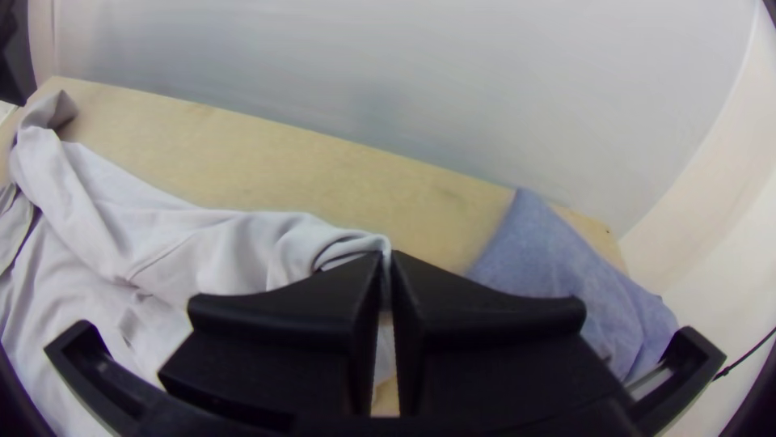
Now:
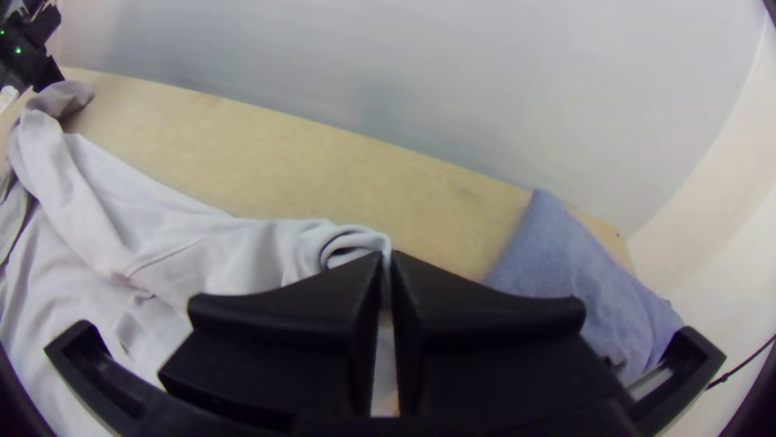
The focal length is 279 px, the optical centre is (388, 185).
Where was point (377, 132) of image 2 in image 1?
[365, 136]
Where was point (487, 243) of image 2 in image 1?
[468, 241]
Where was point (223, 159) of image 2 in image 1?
[217, 166]
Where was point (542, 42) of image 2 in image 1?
[524, 44]
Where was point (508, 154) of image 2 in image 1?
[494, 154]
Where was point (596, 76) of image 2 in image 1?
[580, 75]
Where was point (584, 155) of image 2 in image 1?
[571, 154]
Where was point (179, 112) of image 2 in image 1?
[175, 122]
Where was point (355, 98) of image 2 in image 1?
[343, 104]
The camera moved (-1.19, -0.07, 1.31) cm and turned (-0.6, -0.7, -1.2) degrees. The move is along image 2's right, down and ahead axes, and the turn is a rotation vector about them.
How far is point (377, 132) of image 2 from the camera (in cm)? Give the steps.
Same point in image 1: (365, 136)
Lens distortion: small
Without the rotation = (365, 136) rotated by (0.6, 0.7, 1.2) degrees = (369, 133)
Parallax in x = 369 - 377 = -8 px, too small to triangulate
Estimated depth ≈ 43.0 cm
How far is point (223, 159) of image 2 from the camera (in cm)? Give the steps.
Same point in image 1: (217, 166)
Lens distortion: too large to triangulate
Estimated depth ≈ 21.2 cm
